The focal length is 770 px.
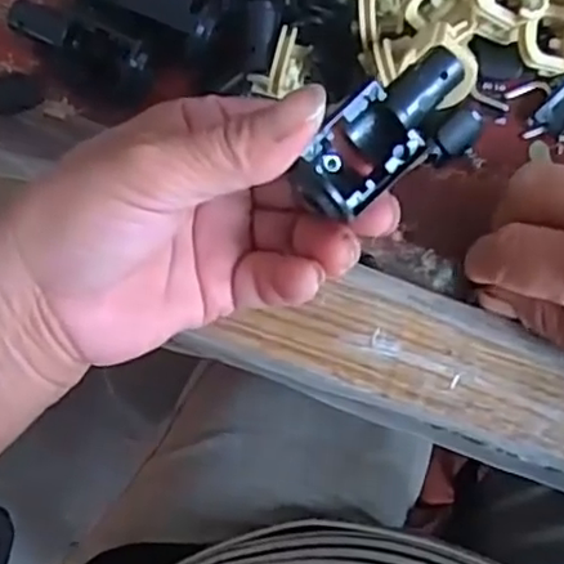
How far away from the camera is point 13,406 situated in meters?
0.222

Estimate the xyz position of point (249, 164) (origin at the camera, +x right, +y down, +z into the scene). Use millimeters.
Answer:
(-8, -30, 198)

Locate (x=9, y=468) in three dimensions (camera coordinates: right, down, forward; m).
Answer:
(-0.292, 0.199, 0.814)

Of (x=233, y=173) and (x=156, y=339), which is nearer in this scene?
(x=233, y=173)

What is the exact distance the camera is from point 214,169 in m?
0.200

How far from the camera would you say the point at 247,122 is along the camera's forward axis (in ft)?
0.649

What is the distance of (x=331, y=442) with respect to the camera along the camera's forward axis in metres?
0.363

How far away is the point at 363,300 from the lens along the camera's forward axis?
26.6 centimetres

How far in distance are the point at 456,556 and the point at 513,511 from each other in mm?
121

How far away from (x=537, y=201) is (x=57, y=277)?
5.61 inches

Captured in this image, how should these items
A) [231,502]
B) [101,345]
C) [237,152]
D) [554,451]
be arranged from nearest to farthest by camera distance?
[237,152]
[101,345]
[554,451]
[231,502]

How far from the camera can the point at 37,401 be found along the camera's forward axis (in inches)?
9.05

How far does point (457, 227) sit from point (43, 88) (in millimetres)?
163

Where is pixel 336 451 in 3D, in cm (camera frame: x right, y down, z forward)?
(2.6, 7.9, 36.3)

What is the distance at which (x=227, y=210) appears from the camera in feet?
0.787

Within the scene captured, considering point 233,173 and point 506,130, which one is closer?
point 233,173

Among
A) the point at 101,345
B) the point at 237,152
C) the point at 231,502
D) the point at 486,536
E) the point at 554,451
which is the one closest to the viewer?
the point at 237,152

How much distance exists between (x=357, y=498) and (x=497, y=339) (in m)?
0.134

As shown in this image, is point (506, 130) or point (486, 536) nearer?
point (506, 130)

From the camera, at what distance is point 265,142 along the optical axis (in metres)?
0.196

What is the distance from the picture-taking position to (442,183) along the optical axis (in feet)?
0.935

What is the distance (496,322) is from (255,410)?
0.447 feet

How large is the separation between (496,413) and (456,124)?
10.3 cm
